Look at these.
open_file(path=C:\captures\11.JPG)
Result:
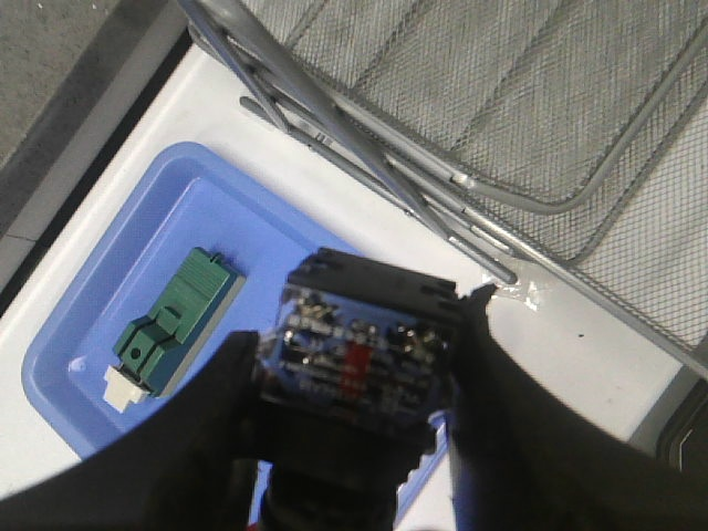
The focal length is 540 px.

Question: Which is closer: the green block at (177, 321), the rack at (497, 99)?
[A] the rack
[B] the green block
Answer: A

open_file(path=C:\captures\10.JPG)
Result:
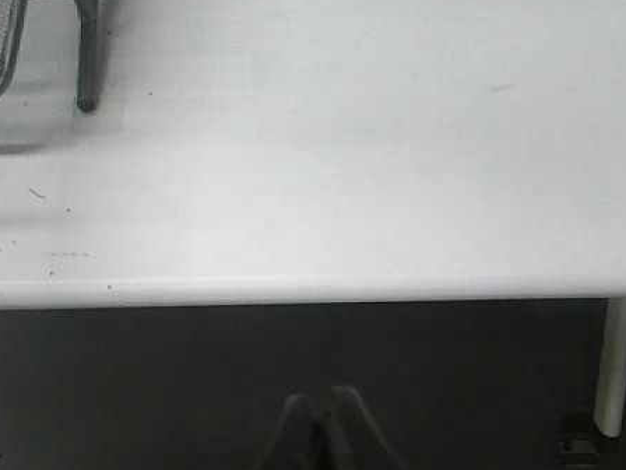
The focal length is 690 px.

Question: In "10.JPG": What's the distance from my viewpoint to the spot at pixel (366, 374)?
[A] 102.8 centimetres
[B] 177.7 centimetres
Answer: A

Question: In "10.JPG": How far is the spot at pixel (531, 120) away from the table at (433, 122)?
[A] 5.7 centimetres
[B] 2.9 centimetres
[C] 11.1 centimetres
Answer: A

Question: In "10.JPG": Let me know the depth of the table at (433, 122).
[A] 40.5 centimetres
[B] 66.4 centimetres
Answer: A

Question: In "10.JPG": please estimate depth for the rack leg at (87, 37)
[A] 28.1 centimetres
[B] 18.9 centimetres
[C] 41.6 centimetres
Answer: C

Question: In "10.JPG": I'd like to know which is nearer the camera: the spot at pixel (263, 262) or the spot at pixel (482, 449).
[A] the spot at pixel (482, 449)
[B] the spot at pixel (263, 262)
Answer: B

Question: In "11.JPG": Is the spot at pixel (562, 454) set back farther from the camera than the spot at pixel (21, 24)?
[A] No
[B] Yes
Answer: A

